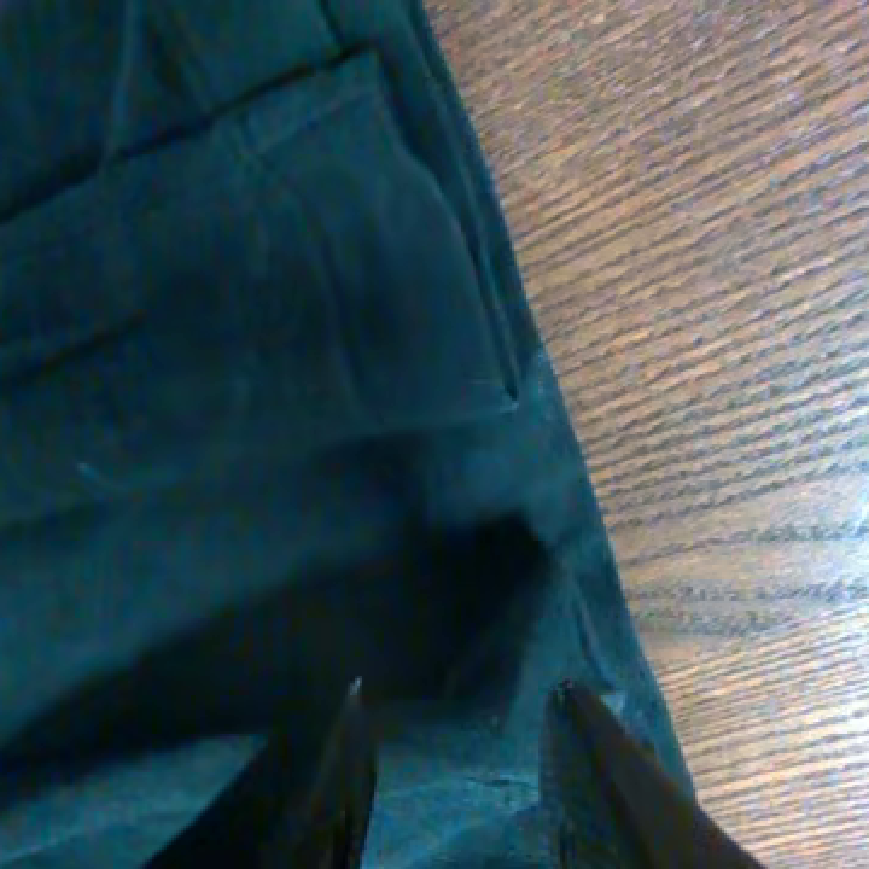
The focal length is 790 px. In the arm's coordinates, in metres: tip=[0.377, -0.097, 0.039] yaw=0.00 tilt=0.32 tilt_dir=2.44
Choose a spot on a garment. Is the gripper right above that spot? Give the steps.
Garment: pixel (136, 467)
Where the gripper would land: (515, 577)
Gap right in the image: about -0.072 m
Gap up in the image: about 0.014 m
Image right, in the arm's axes = (cos(yaw), sin(yaw)) = (cos(0.00), sin(0.00)) = (1.000, 0.000)
Image up, in the arm's axes = (-sin(yaw), cos(yaw)) = (0.000, 1.000)
Move = gap right * image right + gap up * image up = -0.072 * (1.000, 0.000) + 0.014 * (0.000, 1.000) = (-0.072, 0.014) m
New position = tip + move = (0.377, -0.097) + (-0.072, 0.014) = (0.305, -0.083) m
Distance to move = sqrt((-0.072)^2 + 0.014^2) = 0.073 m
Lined up (within 0.02 m)? 0.073 >= 0.02, so no
